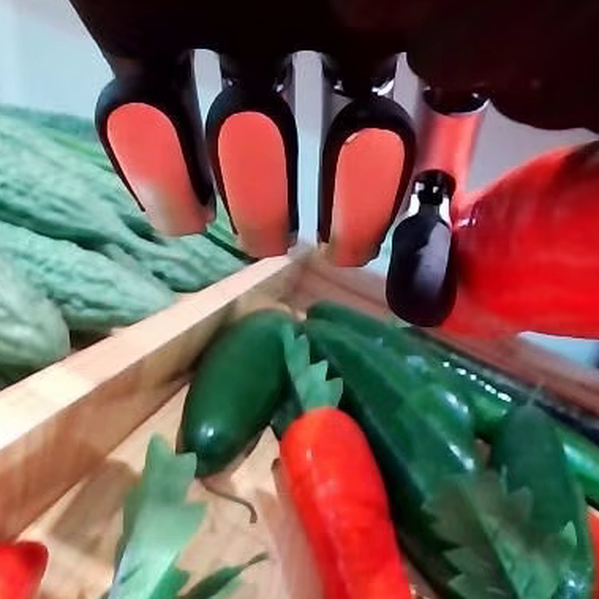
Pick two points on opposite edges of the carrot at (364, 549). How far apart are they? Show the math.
Physical span ≈ 2.9 cm
Opposite edges: (317, 564), (394, 540)
Span in pixels = √((394 − 317)² + (564 − 540)²) = 81 px
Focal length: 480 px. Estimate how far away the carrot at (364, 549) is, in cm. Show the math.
Distance = focal length × physical span ÷ span in pixels = 480 × 2.9 ÷ 81 = 17.2 cm
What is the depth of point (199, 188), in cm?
10.0
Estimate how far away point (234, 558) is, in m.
0.17
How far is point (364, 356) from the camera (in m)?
0.28
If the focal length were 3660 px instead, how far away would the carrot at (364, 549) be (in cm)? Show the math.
Distance = focal length × physical span ÷ span in pixels = 3660 × 2.9 ÷ 81 = 131.0 cm
